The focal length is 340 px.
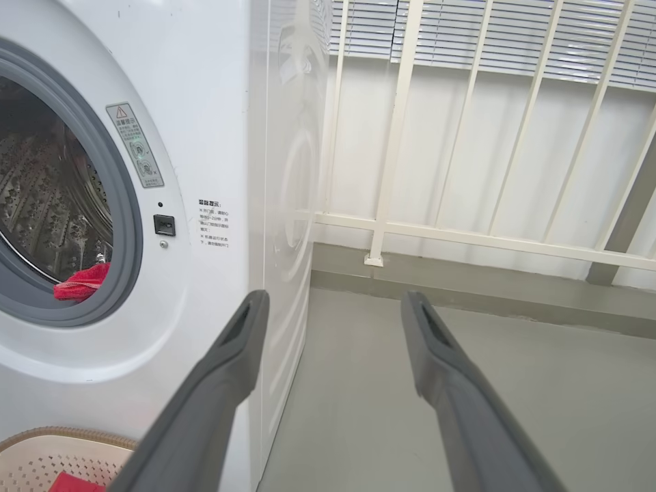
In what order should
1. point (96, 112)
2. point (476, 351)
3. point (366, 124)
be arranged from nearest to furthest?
point (96, 112)
point (476, 351)
point (366, 124)

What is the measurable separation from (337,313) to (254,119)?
80.0cm

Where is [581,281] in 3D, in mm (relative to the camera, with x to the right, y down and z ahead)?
(972, 135, 1289)

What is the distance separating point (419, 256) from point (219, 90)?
3.824 feet

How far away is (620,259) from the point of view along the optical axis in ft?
3.774

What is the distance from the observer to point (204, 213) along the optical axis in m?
0.319

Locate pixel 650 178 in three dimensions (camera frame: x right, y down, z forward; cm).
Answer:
(105.5, -22.2, 107.9)

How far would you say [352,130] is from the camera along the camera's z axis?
3.681 feet

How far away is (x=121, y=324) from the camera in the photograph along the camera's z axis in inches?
16.27

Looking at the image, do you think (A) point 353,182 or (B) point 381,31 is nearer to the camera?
(B) point 381,31

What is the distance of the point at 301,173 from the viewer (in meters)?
0.511

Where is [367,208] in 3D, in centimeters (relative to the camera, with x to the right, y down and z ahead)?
(13.9, -13.4, 122.1)

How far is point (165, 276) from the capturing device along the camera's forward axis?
37.5cm

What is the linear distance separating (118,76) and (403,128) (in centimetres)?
96.8

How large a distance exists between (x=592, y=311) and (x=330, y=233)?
3.009ft

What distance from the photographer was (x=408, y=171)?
1.177m

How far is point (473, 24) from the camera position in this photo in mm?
967

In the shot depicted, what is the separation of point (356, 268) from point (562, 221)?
2.421 ft

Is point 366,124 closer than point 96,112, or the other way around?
point 96,112

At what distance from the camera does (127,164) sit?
0.329 meters

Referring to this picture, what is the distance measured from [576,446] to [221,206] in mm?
841

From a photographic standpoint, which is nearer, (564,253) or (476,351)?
(476,351)

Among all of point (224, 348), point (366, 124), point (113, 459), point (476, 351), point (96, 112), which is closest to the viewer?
point (224, 348)
